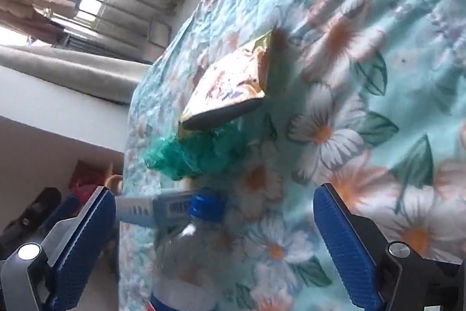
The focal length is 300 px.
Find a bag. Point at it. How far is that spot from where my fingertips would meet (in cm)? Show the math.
Where the fingertips would meet: pixel (219, 194), depth ~ 12.9 cm
Bag: pixel (203, 154), depth ~ 28.0 cm
Ahead = object depth - fingertip depth = 28.0 - 12.9 = 15.1 cm
Right of the fingertips ~ -1.4 cm
Down from the fingertips ~ 0.3 cm
Straight-line distance = sqrt(ahead**2 + right**2 + down**2) = sqrt(15.1**2 + (-1.4)**2 + 0.3**2) = 15.2 cm
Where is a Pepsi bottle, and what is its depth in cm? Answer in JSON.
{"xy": [181, 294], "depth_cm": 23.3}
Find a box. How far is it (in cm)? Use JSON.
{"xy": [155, 207], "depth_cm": 26.4}
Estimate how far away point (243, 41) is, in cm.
31.5
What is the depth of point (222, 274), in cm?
25.9
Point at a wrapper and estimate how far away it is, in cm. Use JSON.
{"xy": [233, 85], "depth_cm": 26.5}
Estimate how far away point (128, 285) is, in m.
0.434
